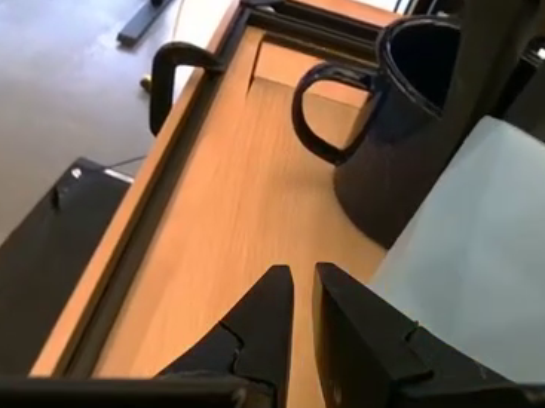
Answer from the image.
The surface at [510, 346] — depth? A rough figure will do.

5 in

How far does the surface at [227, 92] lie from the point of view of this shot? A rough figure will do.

22 in

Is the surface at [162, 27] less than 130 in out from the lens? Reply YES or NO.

YES

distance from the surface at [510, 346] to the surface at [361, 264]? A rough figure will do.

5 in

